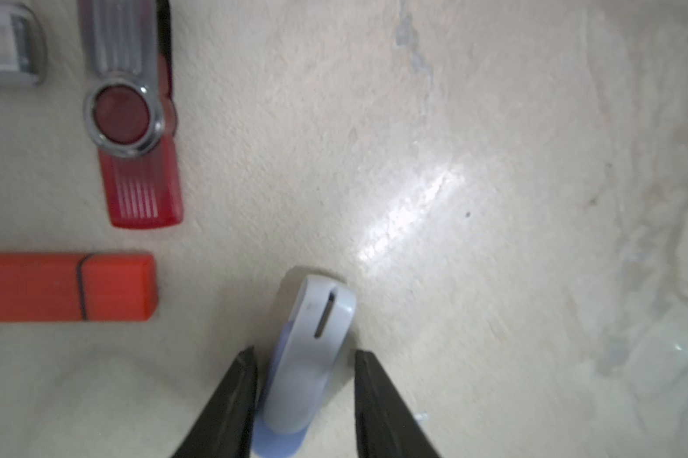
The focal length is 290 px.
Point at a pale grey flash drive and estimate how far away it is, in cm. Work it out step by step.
Position in the image: (307, 367)
Edge pixels: (271, 359), (330, 380)
Size in pixels = √((330 - 271)² + (380 - 359)²) = 63 px
Real size ≈ 1.8 cm
Depth = focal length × real size / size in pixels = 290 × 1.8 / 63 = 8.3 cm
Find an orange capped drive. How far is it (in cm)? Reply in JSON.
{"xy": [42, 289], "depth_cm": 7.5}
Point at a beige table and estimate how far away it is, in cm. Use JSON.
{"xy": [493, 126], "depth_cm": 8.5}
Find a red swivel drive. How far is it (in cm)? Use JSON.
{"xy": [133, 126], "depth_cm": 7.0}
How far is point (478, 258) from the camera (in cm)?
9.3
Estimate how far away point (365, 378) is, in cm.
8.4
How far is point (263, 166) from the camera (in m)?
0.080
